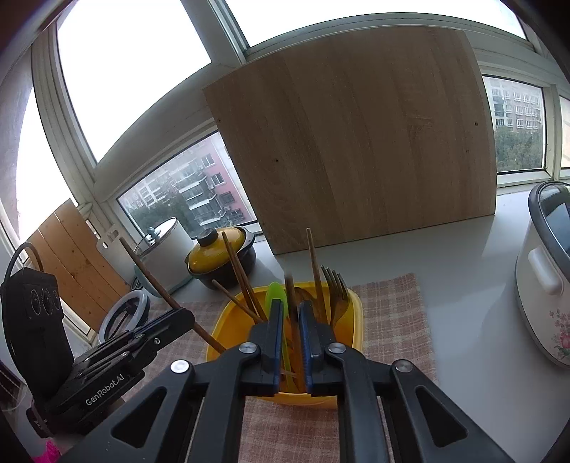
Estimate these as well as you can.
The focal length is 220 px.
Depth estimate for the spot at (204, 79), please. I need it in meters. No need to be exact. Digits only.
0.34
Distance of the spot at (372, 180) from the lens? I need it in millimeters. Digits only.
375
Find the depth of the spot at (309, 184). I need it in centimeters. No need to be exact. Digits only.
41
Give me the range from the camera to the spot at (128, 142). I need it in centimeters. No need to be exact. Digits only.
45
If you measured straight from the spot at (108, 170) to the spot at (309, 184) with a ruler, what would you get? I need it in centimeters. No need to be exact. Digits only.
66
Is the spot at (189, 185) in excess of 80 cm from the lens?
no
